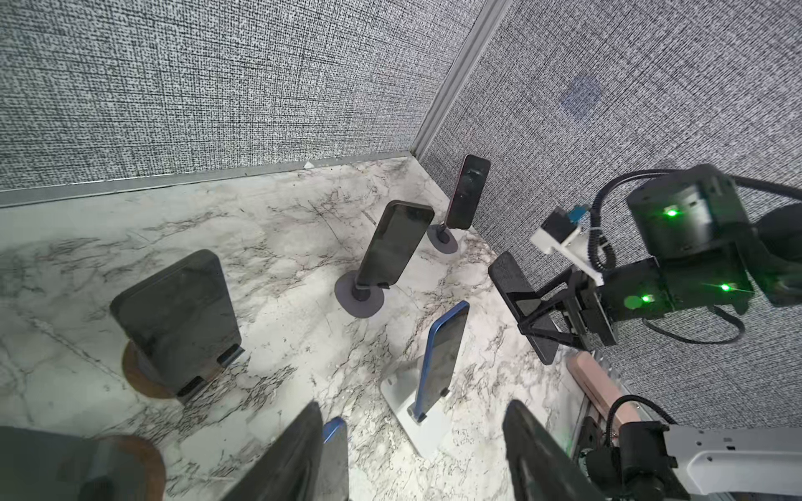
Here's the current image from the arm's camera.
Projected onto the approach axis, the distance from the fingertips to the grey round stand at pixel (360,301) comes to 322 millimetres.
The lateral shift required before the jaws line up with the white stand at pixel (399,380) is 15 millimetres left.
From the end effector fingertips to the blue phone at pixel (444,341) it is 225 millimetres.
For alignment with the grey round stand at pixel (360,301), the direction of travel is left.
